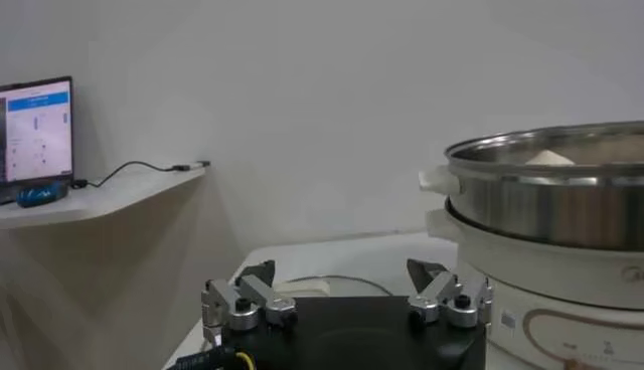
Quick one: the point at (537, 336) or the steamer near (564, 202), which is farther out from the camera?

The point at (537, 336) is the farther one.

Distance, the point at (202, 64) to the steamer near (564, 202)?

That's roughly 70.5 cm.

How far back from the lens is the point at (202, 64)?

Approximately 72.0 cm.

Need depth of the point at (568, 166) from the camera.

Looks like 26.7 cm.

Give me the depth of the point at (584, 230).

27.1 cm or so.

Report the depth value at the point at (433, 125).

Looks like 69.6 cm.

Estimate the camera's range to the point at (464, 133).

69.2 cm.

